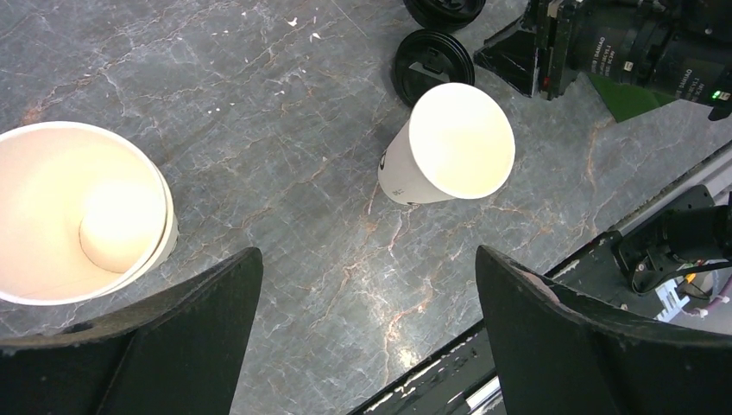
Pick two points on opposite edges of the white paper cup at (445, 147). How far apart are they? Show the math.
Real size ≈ 8.5 cm
Edges: (439, 85), (450, 199)
Size in pixels = √((450 - 439)² + (199 - 85)²) = 115 px
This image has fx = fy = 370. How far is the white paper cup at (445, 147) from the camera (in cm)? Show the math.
Depth = focal length × real size / size in pixels = 370 × 8.5 / 115 = 27.3 cm
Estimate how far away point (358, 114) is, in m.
0.372
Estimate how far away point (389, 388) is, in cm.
34.1
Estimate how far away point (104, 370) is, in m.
0.061
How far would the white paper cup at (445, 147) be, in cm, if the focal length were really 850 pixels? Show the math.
Depth = focal length × real size / size in pixels = 850 × 8.5 / 115 = 62.8 cm
